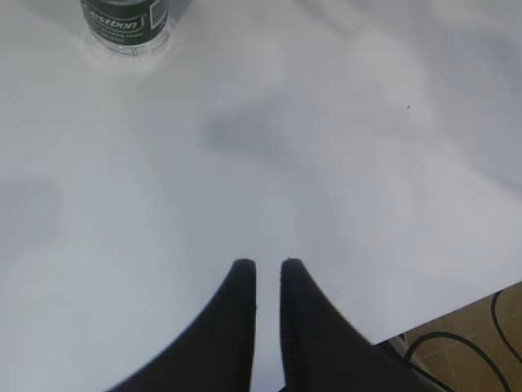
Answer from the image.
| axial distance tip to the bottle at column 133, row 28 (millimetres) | 188 |
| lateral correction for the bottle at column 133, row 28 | left |
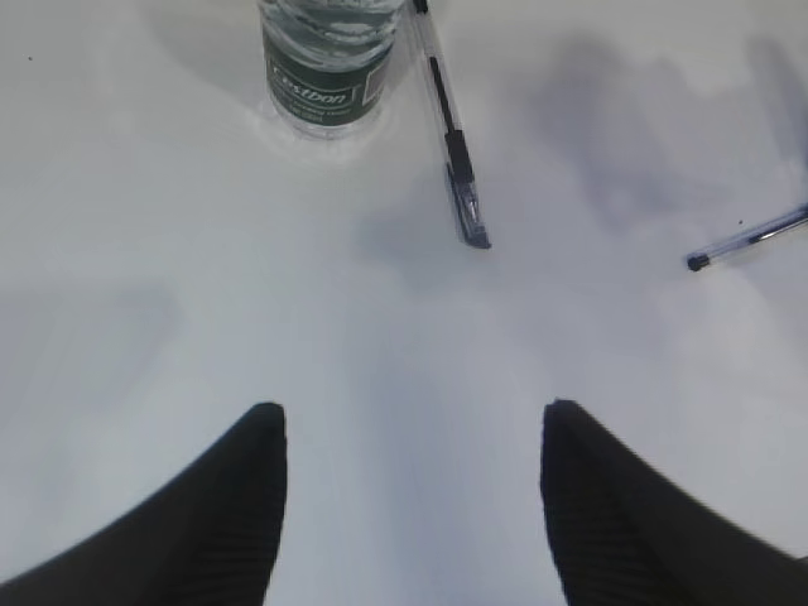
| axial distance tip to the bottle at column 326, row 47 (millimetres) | 164 |
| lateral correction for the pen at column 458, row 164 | right |
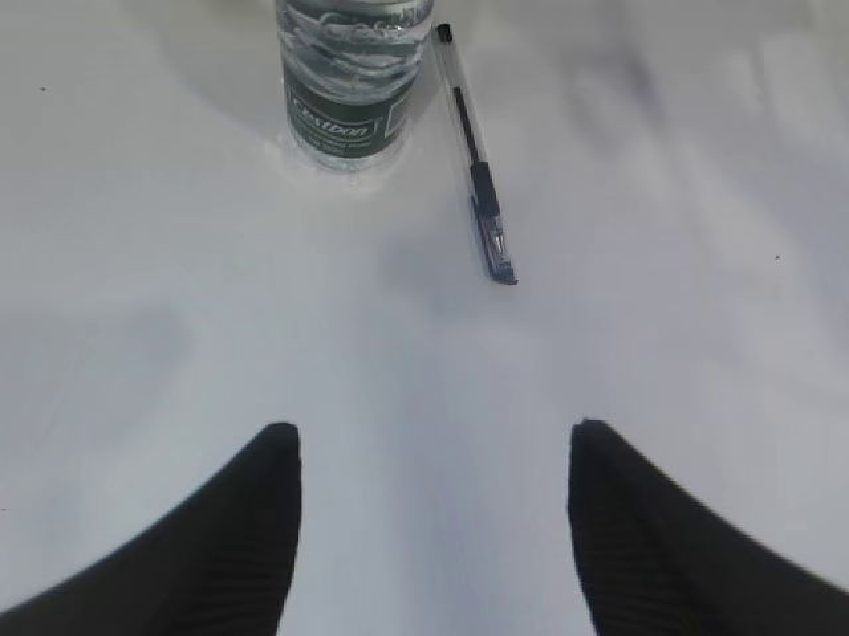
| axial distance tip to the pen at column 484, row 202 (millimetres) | 239 |
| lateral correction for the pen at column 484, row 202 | right |
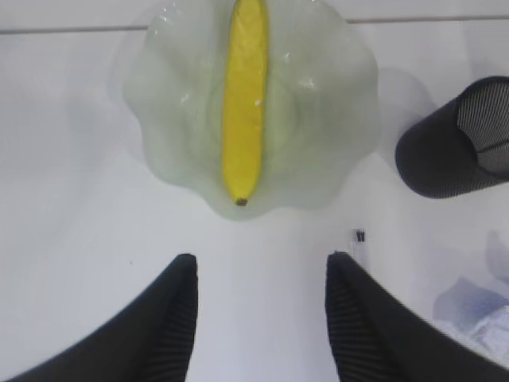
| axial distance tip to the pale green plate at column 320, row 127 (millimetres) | 265 |
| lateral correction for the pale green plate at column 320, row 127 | right |
